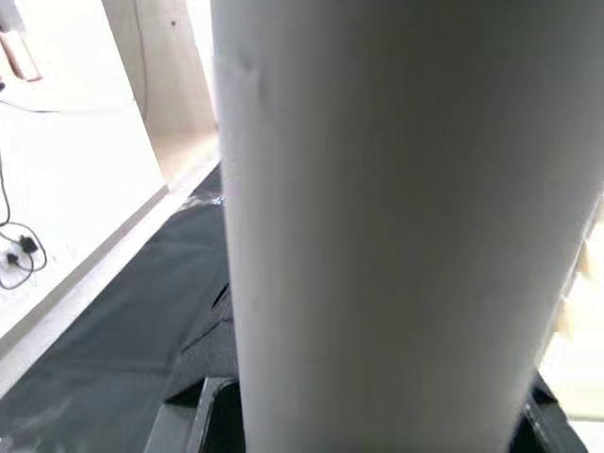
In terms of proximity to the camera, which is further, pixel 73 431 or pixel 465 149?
pixel 73 431

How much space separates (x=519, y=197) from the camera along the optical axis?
0.142 feet

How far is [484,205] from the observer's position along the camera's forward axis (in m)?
0.043

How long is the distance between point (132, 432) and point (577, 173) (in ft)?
1.034

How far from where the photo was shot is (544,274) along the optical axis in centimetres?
4.9

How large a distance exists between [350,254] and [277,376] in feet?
0.077

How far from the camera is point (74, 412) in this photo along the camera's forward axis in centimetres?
28.7

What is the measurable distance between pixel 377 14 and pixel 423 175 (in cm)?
1.7

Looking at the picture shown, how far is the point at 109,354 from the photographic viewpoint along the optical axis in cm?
33.2

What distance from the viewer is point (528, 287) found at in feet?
0.162

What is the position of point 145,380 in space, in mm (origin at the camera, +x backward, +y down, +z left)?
(-306, 128, 128)

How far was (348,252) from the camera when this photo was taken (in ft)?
0.151

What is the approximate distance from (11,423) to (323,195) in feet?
1.183

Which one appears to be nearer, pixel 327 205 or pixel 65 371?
pixel 327 205

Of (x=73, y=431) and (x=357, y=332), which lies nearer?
(x=357, y=332)

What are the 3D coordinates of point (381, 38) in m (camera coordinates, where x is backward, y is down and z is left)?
(-0.038, -0.018, -0.008)

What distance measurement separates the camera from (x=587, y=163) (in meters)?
0.044

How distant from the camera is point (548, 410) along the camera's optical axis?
63 millimetres

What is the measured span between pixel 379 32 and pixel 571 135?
0.079ft

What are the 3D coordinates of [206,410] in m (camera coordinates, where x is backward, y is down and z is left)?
(-0.062, 0.030, 0.016)

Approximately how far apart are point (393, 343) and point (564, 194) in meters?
0.028
